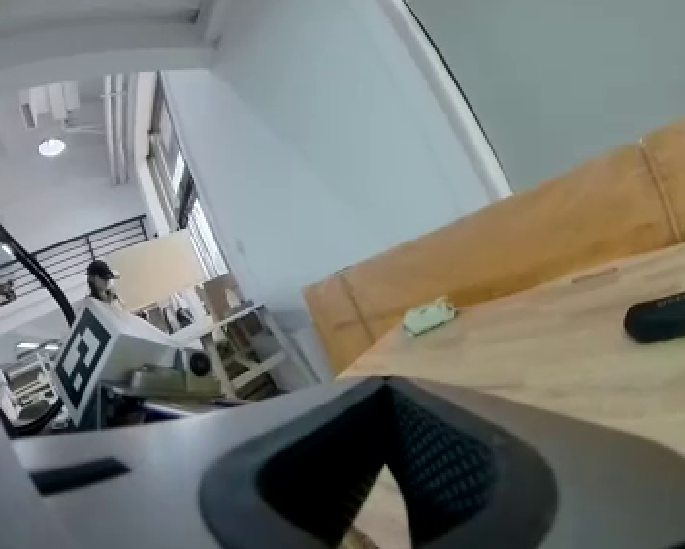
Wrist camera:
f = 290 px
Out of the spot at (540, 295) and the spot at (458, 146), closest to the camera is the spot at (540, 295).
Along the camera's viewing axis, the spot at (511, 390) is 0.421 metres out.
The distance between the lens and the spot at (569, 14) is 0.484 metres.
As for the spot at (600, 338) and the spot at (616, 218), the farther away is the spot at (616, 218).
